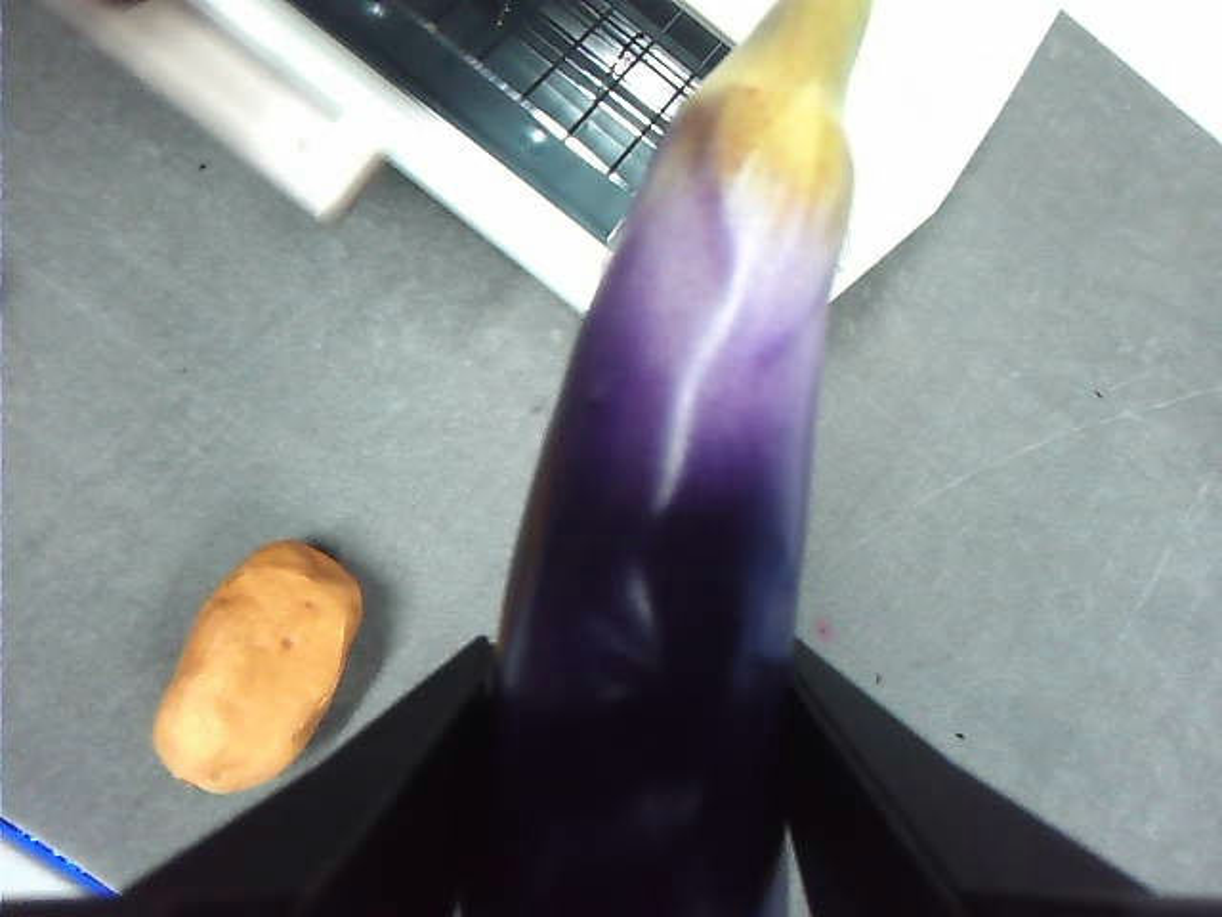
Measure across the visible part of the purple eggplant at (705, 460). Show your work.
True span ≈ 3.0 cm
Edges: (544, 443), (810, 472)
Span in pixels = √((810 − 544)² + (472 − 443)²) = 268 px
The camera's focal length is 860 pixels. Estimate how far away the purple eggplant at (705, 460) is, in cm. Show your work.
Distance = focal length × true span ÷ span in pixels = 860 × 3.0 ÷ 268 = 9.6 cm
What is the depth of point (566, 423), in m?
0.096
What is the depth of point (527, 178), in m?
0.379
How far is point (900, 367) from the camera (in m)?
0.504
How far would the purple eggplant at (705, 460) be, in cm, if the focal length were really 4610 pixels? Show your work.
Distance = focal length × true span ÷ span in pixels = 4610 × 3.0 ÷ 268 = 51.6 cm
